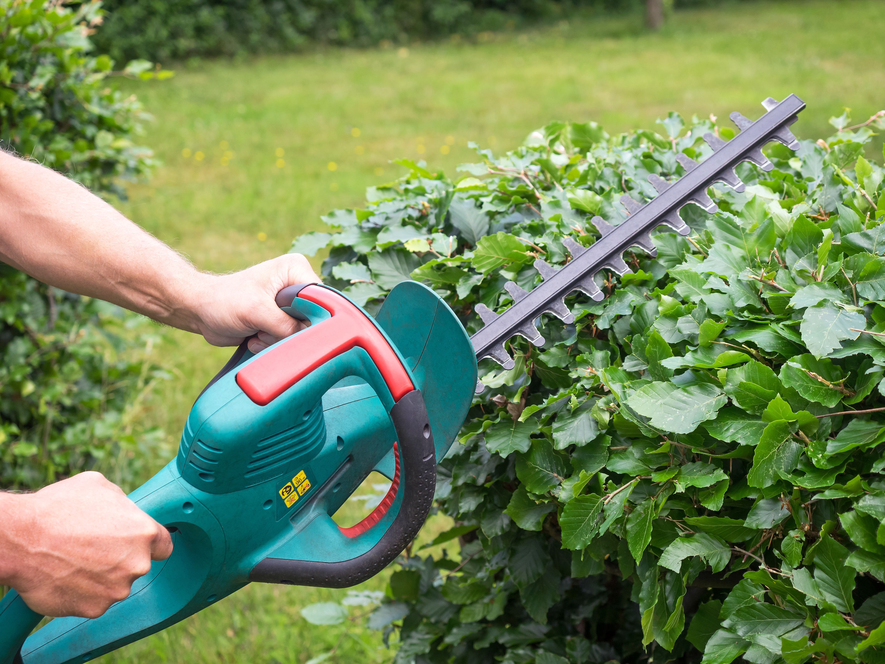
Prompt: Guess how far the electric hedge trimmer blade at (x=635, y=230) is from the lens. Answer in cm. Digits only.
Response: 100.1

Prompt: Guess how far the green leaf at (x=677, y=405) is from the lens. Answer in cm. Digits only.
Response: 80.7

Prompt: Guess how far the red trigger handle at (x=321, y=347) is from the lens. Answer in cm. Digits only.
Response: 82.5

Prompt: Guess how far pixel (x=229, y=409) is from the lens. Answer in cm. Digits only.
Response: 82.4

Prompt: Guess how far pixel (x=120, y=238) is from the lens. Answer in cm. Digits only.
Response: 103.4

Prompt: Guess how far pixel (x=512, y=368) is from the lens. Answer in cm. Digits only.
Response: 94.3

